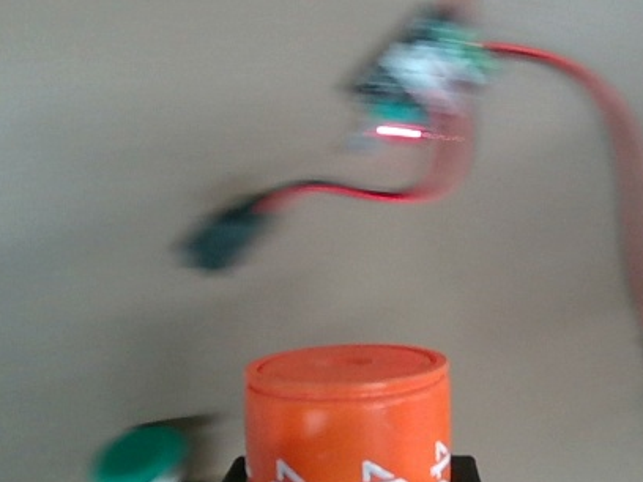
<question>Find the distance between pixel (394, 252) and the orange numbered cylinder at pixel (349, 465). (in centimeters) A rough figure will do. Answer in a sentence.</question>
<answer>A straight line from pixel (394, 252) to the orange numbered cylinder at pixel (349, 465) would be 16 cm long.</answer>
<question>What's the depth of the orange numbered cylinder at pixel (349, 465) in this frame? (in centimeters) A rough figure will do. Answer in a sentence.</question>
<answer>The picture puts the orange numbered cylinder at pixel (349, 465) at a depth of 12 cm.</answer>
<question>Depth to pixel (5, 85), please. (in centimeters) A rough figure will do. Tell me briefly.</question>
<answer>Pixel (5, 85) lies at roughly 26 cm from the camera.</answer>
